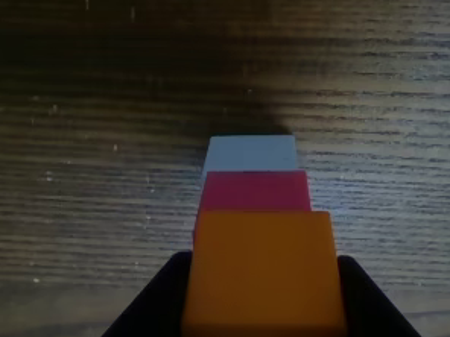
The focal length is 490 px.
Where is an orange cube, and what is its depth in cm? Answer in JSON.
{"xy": [262, 311], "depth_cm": 7.8}
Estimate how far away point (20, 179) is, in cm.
15.8
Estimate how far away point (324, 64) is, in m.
0.14
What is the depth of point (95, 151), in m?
0.15
